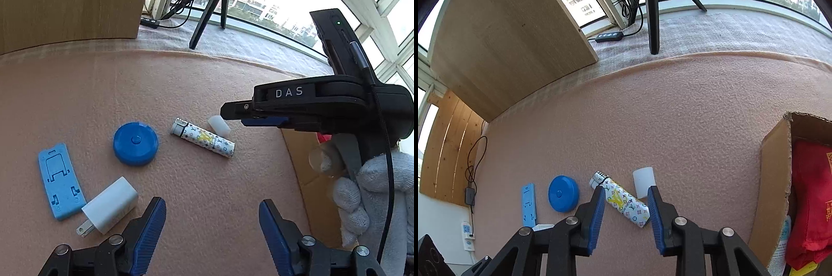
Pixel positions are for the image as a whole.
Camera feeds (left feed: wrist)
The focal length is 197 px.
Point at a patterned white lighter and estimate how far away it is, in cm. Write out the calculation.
Location: (202, 141)
Edge pixels: (172, 125), (233, 151)
Span in pixels = sqrt((233 - 172)^2 + (151 - 125)^2) = 66 px
True span: about 8.2 cm
Depth = focal length * true span / span in pixels = 197 * 8.2 / 66 = 24.5 cm
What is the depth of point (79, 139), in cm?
18.2
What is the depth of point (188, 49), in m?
0.35
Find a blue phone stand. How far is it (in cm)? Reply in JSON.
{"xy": [60, 181], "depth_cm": 14.7}
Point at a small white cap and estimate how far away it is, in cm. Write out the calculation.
Location: (218, 125)
Edge pixels: (211, 116), (227, 136)
Span in pixels = sqrt((227 - 211)^2 + (136 - 116)^2) = 26 px
True span: about 3.5 cm
Depth = focal length * true span / span in pixels = 197 * 3.5 / 26 = 26.5 cm
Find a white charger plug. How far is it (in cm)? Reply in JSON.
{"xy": [108, 209], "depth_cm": 13.3}
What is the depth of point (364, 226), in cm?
10.9
